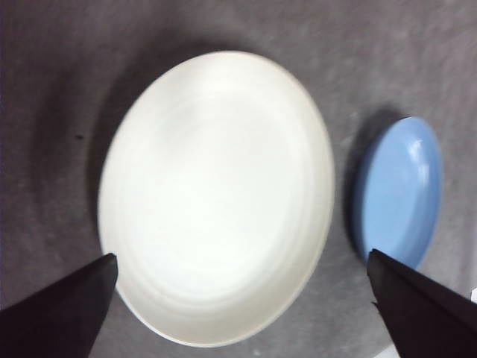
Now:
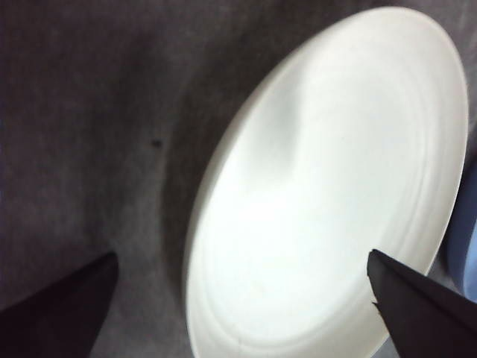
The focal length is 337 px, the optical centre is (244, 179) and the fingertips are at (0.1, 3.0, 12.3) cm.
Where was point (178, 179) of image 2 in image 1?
[97, 162]
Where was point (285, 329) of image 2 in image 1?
[203, 289]
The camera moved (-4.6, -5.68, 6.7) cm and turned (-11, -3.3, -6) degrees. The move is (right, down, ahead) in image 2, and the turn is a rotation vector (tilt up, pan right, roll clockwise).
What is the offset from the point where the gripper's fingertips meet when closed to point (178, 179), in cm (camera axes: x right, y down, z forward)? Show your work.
In image 1: (97, 162)
Lens distortion: small
With the camera's turn undone = (97, 162) rotated by (11, 3.3, 6) degrees = (121, 82)
Shift in y = 82 - 179 = -97 px
Pixels from centre = 82 - 179 = -97 px
Depth = (focal length * move down - pixels from centre * move ahead) / shift = (337 * (-5.68) - (-97) * 6.7) / (-97) = (-1914.16 - (-649.9)) / (-97) = -1264.26 / (-97) = 13.0 cm
Right of the camera = (x - centre x) * depth / focal length = (178 - 244) * 13.0 / 337 = -2.5 cm
Down from the camera = (y - centre y) * depth / focal length = (179 - 179) * 13.0 / 337 = 0.0 cm
Offset = (right, down, depth) - fingertips = (-2.5, 0.0, 13.0) - (0.1, 3.0, 12.3) = (-2.6, -3.0, 0.7) cm
Would closing now pinch that exact spot? no
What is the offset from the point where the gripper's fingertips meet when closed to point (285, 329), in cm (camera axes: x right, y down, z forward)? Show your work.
In image 1: (203, 289)
Lens distortion: small
With the camera's turn undone = (203, 289) rotated by (11, 3.3, 6) degrees = (216, 217)
Shift in y = 217 - 329 = -112 px
Pixels from centre = 217 - 179 = 38 px
Depth = (focal length * move down - pixels from centre * move ahead) / shift = (337 * (-5.68) - 38 * 6.7) / (-112) = (-1914.16 - 254.6) / (-112) = -2168.76 / (-112) = 19.4 cm
Right of the camera = (x - centre x) * depth / focal length = (285 - 244) * 19.4 / 337 = 2.4 cm
Down from the camera = (y - centre y) * depth / focal length = (329 - 179) * 19.4 / 337 = 8.6 cm
Offset = (right, down, depth) - fingertips = (2.4, 8.6, 19.4) - (0.1, 3.0, 12.3) = (2.3, 5.6, 7.1) cm
Would closing now pinch that exact spot? no
